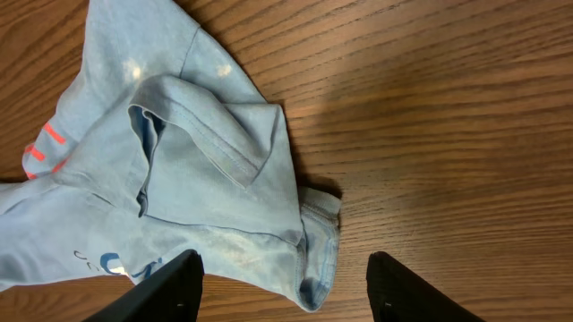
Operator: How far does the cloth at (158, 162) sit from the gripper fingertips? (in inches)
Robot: 5.5 inches.
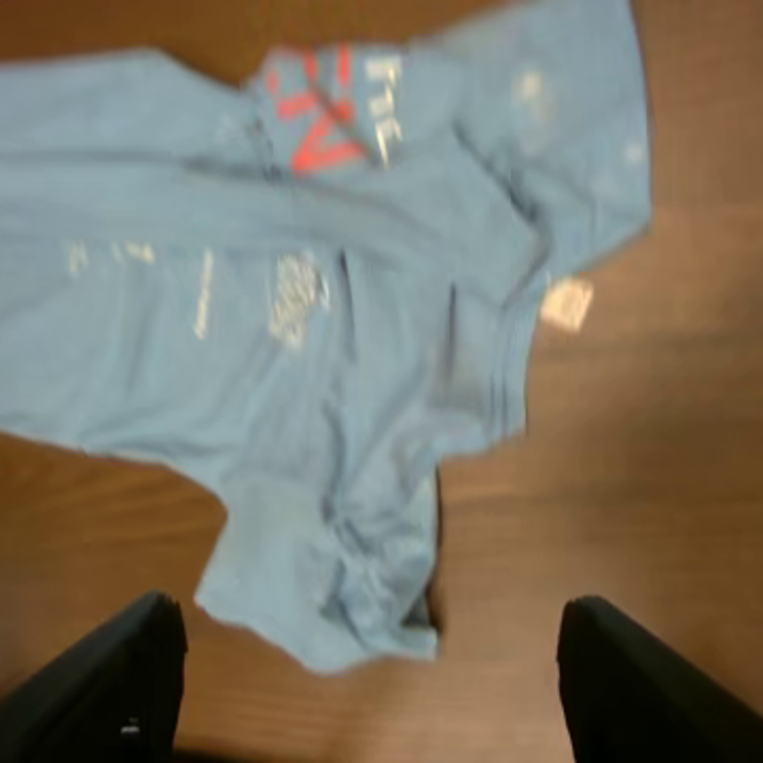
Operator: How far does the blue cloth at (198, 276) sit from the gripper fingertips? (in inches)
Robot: 16.7 inches.
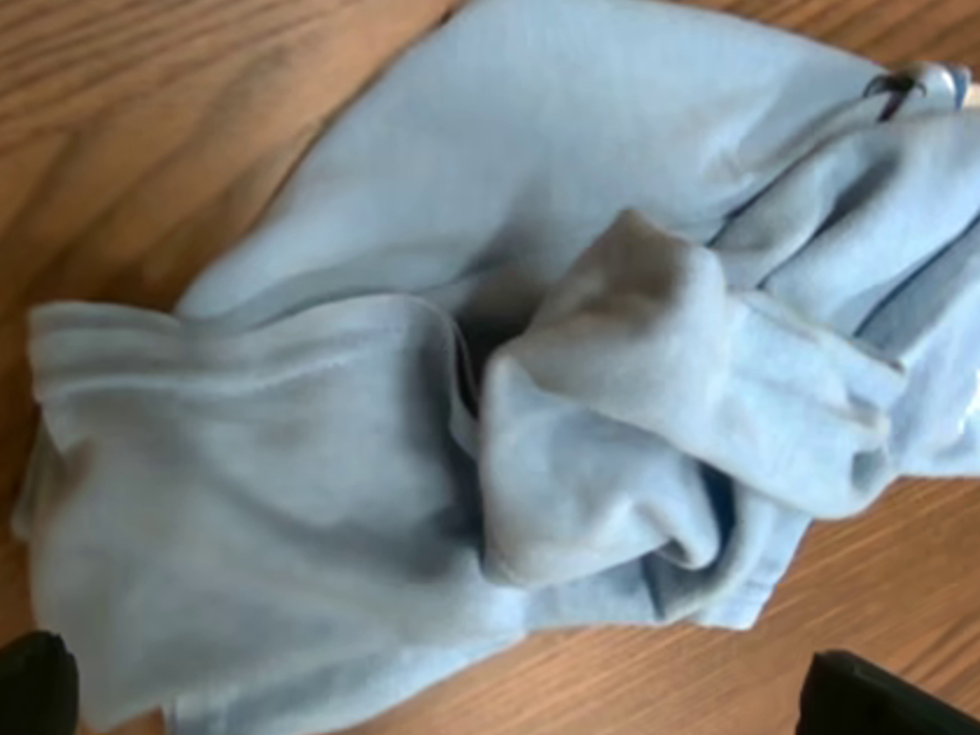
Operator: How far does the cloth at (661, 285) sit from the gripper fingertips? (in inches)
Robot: 3.7 inches.
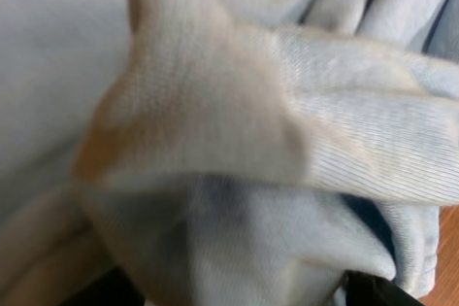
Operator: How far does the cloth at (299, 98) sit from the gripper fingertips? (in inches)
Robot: 2.1 inches.
